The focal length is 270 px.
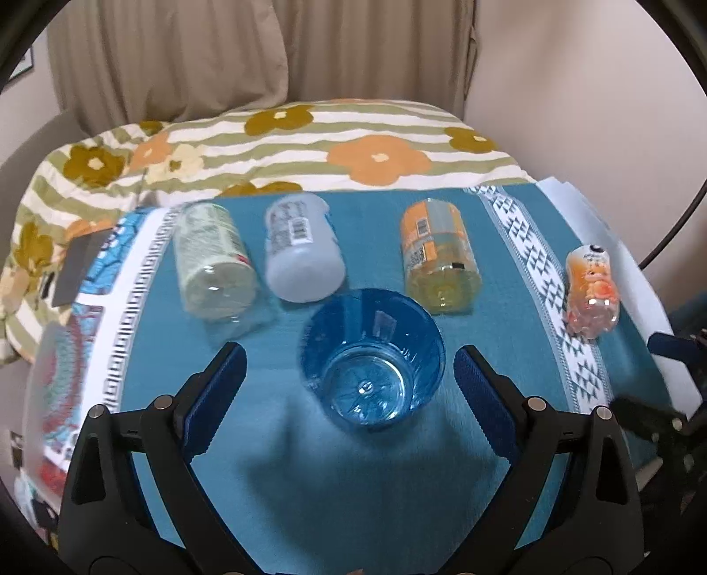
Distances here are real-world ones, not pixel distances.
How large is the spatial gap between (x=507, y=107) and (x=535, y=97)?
0.179 m

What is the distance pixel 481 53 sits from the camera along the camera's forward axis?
2.830 feet

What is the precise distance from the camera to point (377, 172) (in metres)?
0.680

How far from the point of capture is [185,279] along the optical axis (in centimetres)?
16.8

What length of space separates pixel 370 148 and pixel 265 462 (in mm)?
791

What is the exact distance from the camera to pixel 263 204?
30.9 cm

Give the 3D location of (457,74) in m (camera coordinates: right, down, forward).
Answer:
(0.539, -0.990, 1.035)

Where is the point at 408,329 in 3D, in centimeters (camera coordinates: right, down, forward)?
(3.1, 3.1, 14.2)

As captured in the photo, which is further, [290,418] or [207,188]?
[207,188]

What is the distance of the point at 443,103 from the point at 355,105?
0.590 m

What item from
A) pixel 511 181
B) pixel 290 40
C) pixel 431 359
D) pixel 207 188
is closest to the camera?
pixel 431 359

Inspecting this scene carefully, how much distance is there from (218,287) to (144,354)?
0.111m

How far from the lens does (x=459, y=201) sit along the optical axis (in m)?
0.318

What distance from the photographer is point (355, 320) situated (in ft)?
0.490

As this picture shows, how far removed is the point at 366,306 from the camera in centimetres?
14.2

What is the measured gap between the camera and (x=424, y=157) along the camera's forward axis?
730 mm

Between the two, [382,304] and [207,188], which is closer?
[382,304]
